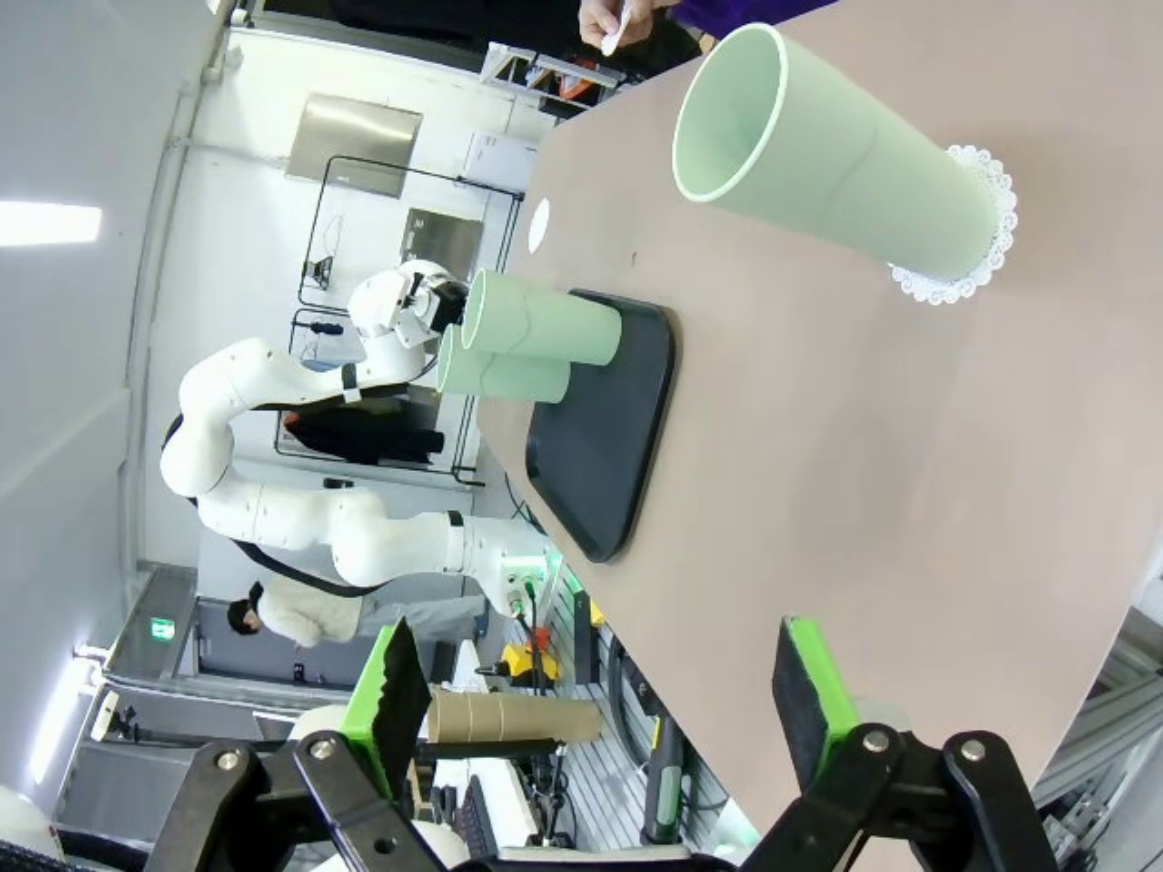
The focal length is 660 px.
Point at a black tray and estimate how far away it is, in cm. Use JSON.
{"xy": [591, 440], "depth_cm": 73.5}
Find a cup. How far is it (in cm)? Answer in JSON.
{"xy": [785, 144], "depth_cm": 22.6}
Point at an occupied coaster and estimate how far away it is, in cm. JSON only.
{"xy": [934, 291], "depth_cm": 32.6}
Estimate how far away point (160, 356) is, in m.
3.791
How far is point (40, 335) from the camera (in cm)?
229.9
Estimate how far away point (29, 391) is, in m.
2.281
